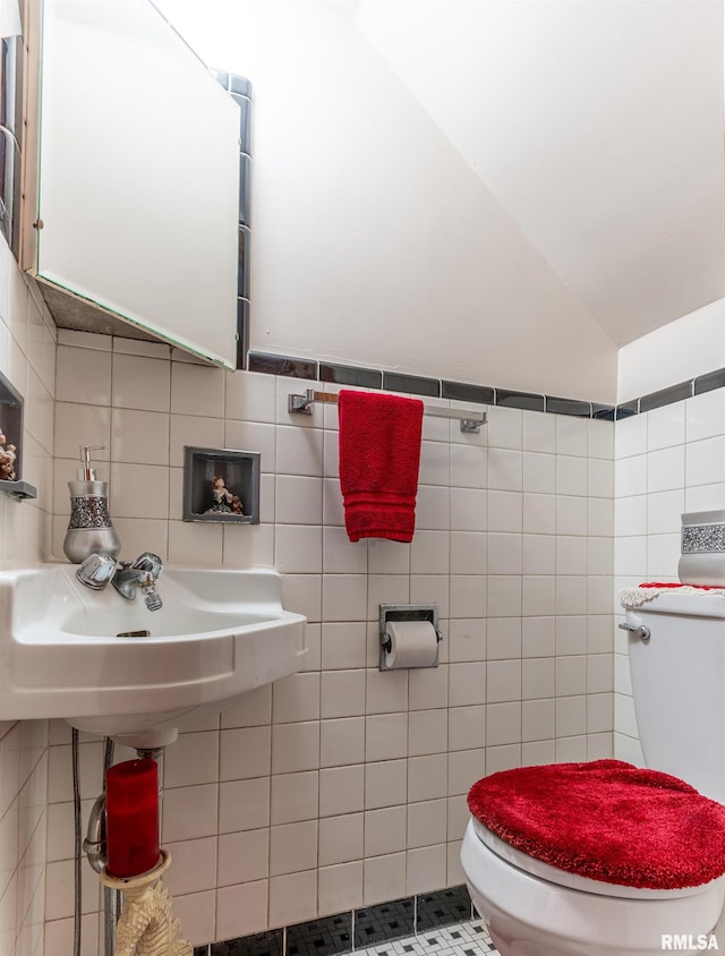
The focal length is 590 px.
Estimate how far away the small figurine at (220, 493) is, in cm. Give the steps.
Endpoints: (219, 475), (218, 514)
True size: about 9.1 cm
Size in the image = sqrt((219 - 218)^2 + (514 - 475)^2) = 39 px
Depth = focal length * true size / size in the image = 590 * 9.1 / 39 = 137.7 cm
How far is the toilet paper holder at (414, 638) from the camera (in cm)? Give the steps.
Endpoints: (410, 604), (410, 670)
True size: about 17.1 cm
Size in the image = 670 - 604 = 66 px
Depth = focal length * true size / size in the image = 590 * 17.1 / 66 = 152.9 cm
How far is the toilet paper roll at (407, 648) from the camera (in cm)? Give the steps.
Endpoints: (384, 651), (438, 651)
True size: about 13.3 cm
Size in the image = 438 - 384 = 54 px
Depth = focal length * true size / size in the image = 590 * 13.3 / 54 = 145.3 cm
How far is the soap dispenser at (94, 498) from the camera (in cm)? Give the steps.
Endpoints: (82, 448), (97, 554)
True size: about 21.2 cm
Size in the image = sqrt((97 - 82)^2 + (554 - 448)^2) = 107 px
Depth = focal length * true size / size in the image = 590 * 21.2 / 107 = 116.9 cm
